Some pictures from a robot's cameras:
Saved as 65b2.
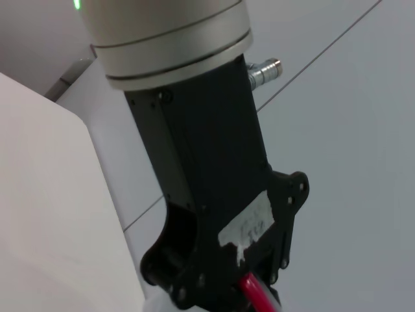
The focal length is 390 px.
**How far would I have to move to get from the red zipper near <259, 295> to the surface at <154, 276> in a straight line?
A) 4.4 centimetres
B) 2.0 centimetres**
A) 4.4 centimetres

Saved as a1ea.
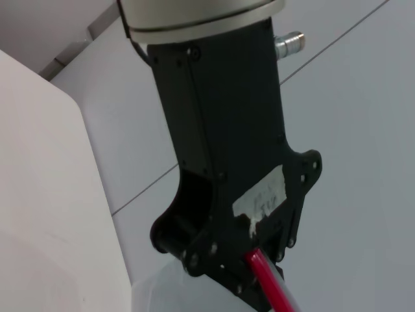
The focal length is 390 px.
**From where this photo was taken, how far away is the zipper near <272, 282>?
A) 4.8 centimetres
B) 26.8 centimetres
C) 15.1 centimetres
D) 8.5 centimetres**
C) 15.1 centimetres

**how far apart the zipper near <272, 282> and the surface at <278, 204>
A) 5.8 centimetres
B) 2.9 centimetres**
B) 2.9 centimetres

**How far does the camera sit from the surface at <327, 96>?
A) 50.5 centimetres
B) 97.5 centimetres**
A) 50.5 centimetres

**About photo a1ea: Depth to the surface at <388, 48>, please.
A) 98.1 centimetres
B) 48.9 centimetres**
B) 48.9 centimetres

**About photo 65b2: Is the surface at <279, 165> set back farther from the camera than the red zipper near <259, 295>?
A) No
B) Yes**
B) Yes

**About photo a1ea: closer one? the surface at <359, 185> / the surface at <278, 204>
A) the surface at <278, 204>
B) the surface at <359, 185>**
A) the surface at <278, 204>

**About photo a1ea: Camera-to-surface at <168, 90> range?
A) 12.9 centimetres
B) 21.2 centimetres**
A) 12.9 centimetres

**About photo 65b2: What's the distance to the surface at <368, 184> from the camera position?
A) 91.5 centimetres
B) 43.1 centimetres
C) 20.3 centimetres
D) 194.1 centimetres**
B) 43.1 centimetres

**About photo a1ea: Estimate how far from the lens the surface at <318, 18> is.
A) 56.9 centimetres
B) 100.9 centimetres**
A) 56.9 centimetres

